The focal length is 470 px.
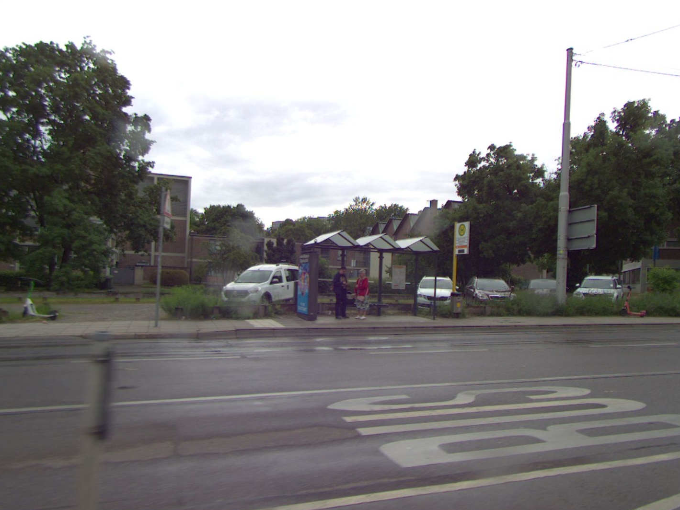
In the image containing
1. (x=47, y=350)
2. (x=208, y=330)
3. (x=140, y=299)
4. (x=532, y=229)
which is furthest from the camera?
(x=532, y=229)

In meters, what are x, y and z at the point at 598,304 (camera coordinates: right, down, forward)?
(10.87, 2.03, 20.42)

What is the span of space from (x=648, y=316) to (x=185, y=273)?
51.7 meters

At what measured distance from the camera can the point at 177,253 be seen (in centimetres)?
7186

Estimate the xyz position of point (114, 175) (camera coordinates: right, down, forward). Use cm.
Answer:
(-1775, -601, 3650)

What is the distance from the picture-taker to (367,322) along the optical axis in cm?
1410

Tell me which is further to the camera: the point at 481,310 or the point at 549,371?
the point at 481,310

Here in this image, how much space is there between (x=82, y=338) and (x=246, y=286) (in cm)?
658

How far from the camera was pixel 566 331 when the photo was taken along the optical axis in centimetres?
1444

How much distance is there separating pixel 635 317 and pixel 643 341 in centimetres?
646

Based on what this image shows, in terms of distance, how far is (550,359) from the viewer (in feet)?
30.5

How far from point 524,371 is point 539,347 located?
3399mm

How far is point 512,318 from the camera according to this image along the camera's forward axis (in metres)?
16.7

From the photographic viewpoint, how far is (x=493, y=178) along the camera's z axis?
119 feet

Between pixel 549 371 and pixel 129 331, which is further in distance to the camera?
pixel 129 331

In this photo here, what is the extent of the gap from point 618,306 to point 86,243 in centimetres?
2891

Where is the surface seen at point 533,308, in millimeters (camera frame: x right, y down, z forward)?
(7716, 2085, 19186)

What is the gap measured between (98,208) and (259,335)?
28.1 metres

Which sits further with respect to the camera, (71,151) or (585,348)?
(71,151)

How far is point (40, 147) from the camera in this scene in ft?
104

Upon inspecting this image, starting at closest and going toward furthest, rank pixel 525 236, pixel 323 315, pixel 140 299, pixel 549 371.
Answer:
pixel 549 371
pixel 323 315
pixel 140 299
pixel 525 236

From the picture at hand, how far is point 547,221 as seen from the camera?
3253 cm

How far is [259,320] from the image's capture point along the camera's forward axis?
45.7 ft
